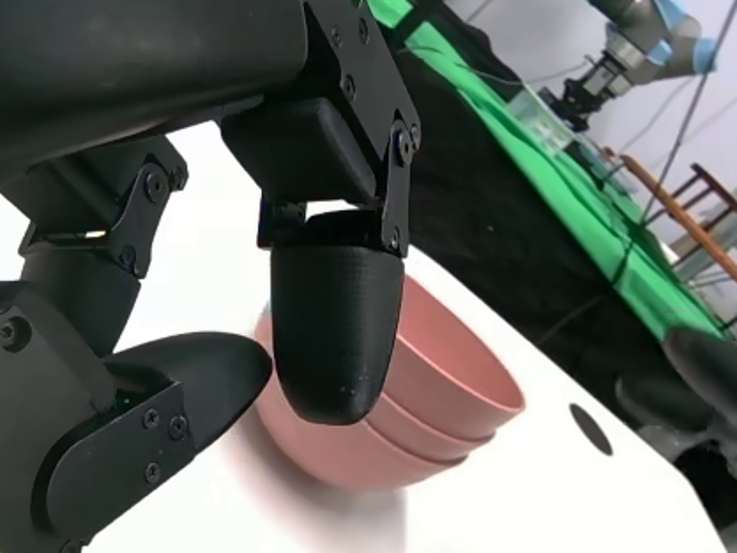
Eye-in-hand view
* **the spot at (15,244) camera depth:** 28.1 centimeters.
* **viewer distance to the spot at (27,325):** 8.9 centimeters.
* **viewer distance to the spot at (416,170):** 96.8 centimeters.
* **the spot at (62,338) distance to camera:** 9.4 centimeters.
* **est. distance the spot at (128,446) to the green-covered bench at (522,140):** 99.4 centimeters.
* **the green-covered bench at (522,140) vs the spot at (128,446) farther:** The green-covered bench at (522,140).
